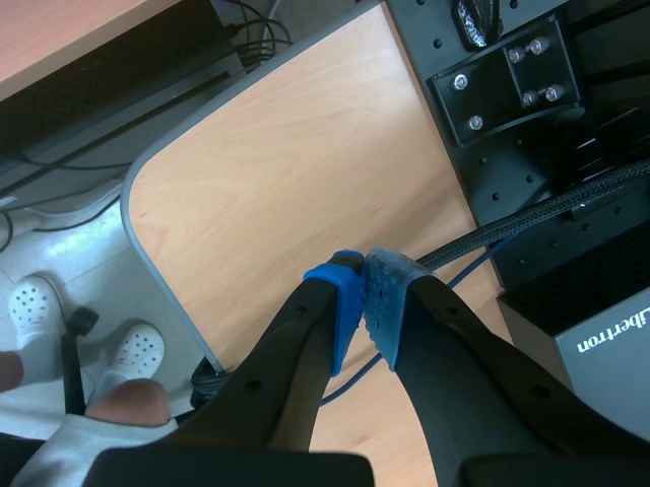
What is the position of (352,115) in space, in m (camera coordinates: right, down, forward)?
(0.018, -0.100, 0.291)

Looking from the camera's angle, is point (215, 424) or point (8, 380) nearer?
point (215, 424)

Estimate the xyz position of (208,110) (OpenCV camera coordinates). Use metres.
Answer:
(-0.085, -0.100, 0.282)

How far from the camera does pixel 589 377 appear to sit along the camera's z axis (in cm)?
27.6

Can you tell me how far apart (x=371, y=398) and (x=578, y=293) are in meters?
0.19

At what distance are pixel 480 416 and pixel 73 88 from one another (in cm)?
49.4

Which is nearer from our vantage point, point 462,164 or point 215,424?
point 215,424

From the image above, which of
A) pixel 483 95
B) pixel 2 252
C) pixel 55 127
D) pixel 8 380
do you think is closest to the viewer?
pixel 483 95

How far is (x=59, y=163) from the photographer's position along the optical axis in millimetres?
507

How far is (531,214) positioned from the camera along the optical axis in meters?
0.27

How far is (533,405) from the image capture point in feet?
0.21

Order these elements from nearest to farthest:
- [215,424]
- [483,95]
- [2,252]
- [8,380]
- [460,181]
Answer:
[215,424] < [483,95] < [460,181] < [8,380] < [2,252]

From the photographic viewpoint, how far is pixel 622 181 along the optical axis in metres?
0.24

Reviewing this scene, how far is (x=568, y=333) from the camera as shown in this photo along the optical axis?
0.874ft

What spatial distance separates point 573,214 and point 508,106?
0.349 ft

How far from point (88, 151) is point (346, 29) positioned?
0.41 metres

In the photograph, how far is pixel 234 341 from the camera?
1.066ft

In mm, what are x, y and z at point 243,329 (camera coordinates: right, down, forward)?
(-69, 63, 323)

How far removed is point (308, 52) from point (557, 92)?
16.5 cm

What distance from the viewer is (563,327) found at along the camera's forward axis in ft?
0.89

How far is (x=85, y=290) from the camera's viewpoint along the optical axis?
3.505 feet

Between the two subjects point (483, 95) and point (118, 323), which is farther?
point (118, 323)

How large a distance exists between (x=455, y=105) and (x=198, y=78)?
314 millimetres
